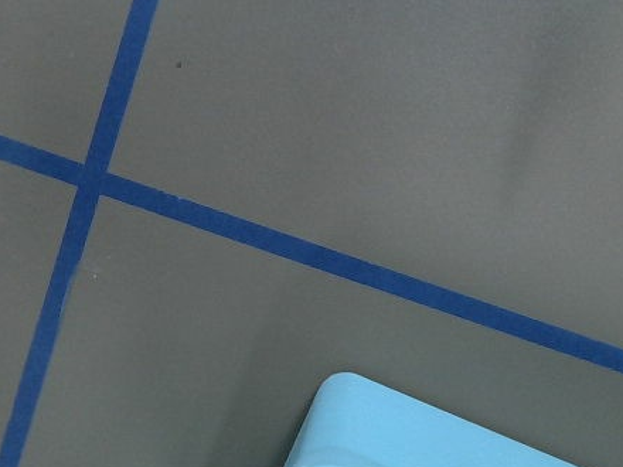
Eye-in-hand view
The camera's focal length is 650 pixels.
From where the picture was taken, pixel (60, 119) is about 297 mm away.
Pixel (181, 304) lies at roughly 305 mm from the camera.
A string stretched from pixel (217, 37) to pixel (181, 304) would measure 122 mm.
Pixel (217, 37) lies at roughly 286 mm from the camera.
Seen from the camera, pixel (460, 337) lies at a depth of 296 mm.
